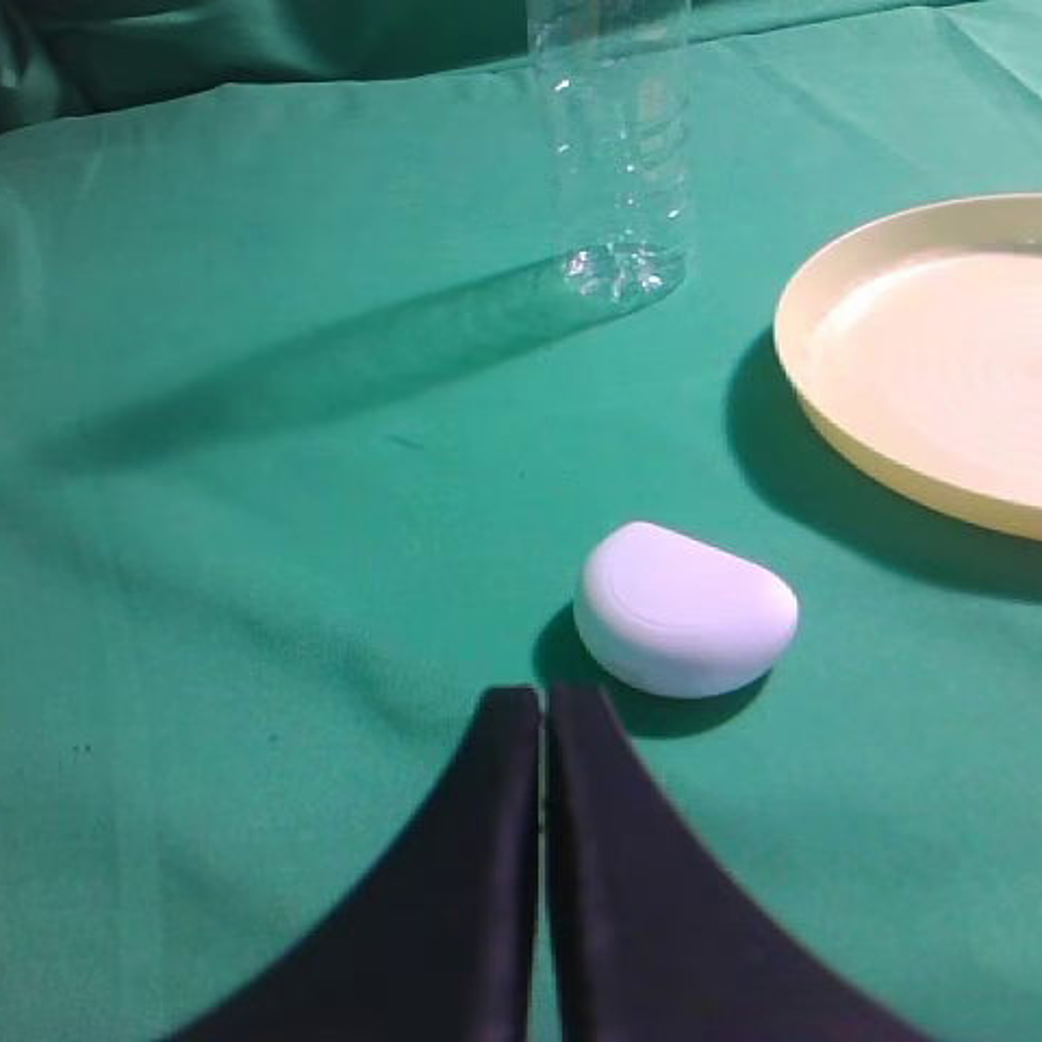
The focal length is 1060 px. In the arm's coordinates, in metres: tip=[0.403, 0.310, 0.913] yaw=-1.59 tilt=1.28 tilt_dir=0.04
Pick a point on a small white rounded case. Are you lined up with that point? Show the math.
Small white rounded case: at (682, 608)
Spot straight below the gripper: below the image
Error right in the image ≈ 0.018 m
Error up in the image ≈ 0.119 m
Image right, in the arm's axes = (cos(yaw), sin(yaw)) = (cos(-1.59), sin(-1.59)) = (-0.019, -1.000)
Image up, in the arm's axes = (-sin(yaw), cos(yaw)) = (1.000, -0.019)
Move = error right * image right + error up * image up = 0.018 * (-0.019, -1.000) + 0.119 * (1.000, -0.019) = (0.119, -0.020) m
New position = tip + move = (0.403, 0.310) + (0.119, -0.020) = (0.522, 0.290) m
Distance to move = sqrt(0.119^2 + (-0.020)^2) = 0.121 m
Lined up (within 0.02 m)? 0.121 >= 0.02, so no
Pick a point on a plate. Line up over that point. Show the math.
Plate: at (1030, 367)
Spot straight below the gripper: below the image
Error right in the image ≈ 0.144 m
Error up in the image ≈ 0.234 m
Image right, in the arm's axes = (cos(yaw), sin(yaw)) = (cos(-1.59), sin(-1.59)) = (-0.019, -1.000)
Image up, in the arm's axes = (-sin(yaw), cos(yaw)) = (1.000, -0.019)
Move = error right * image right + error up * image up = 0.144 * (-0.019, -1.000) + 0.234 * (1.000, -0.019) = (0.231, -0.148) m
New position = tip + move = (0.403, 0.310) + (0.231, -0.148) = (0.634, 0.162) m
Distance to move = sqrt(0.231^2 + (-0.148)^2) = 0.274 m
Lined up before the move (within 0.02 m)? 0.274 >= 0.02, so no
